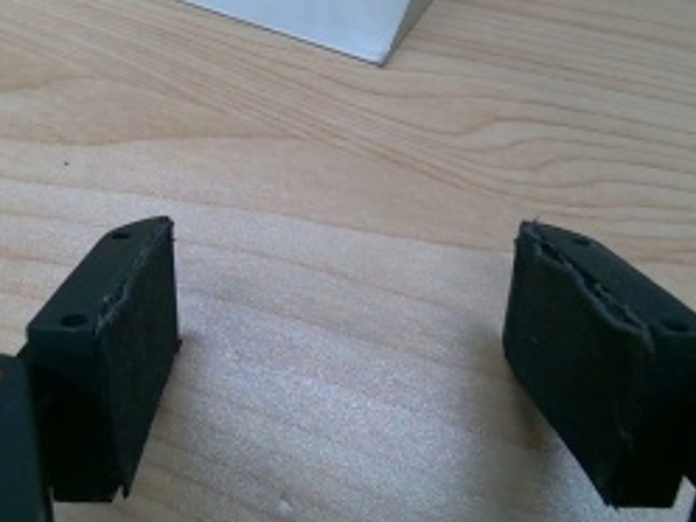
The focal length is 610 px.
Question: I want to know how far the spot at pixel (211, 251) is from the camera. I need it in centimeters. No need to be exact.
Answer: It's about 12 centimeters away.

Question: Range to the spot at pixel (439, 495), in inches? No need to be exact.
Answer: I'd say 4 inches.

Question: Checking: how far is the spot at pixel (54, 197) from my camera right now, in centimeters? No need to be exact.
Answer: I'd estimate 12 centimeters.

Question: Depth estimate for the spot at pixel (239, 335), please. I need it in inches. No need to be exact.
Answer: Estimated at 4 inches.

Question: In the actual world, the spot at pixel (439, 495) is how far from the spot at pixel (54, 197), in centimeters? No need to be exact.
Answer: I get 9 centimeters.

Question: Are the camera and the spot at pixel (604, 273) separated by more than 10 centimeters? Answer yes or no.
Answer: no

